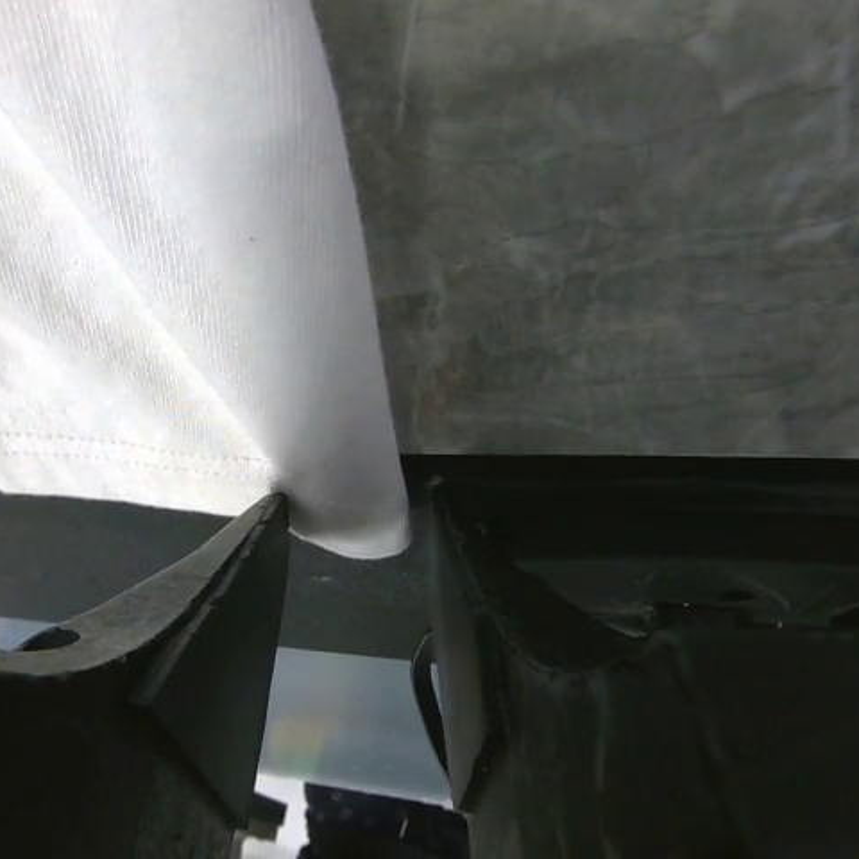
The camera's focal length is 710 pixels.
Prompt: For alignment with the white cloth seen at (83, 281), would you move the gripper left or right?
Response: left

